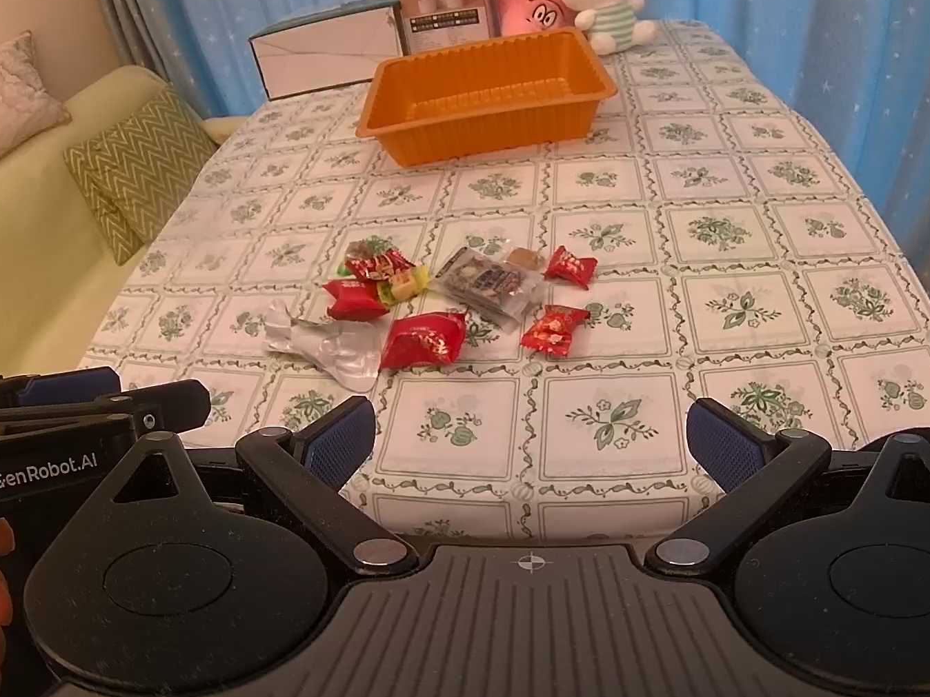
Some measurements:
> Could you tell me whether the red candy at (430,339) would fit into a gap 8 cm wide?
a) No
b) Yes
b) Yes
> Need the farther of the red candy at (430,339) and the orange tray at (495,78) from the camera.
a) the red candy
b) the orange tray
b) the orange tray
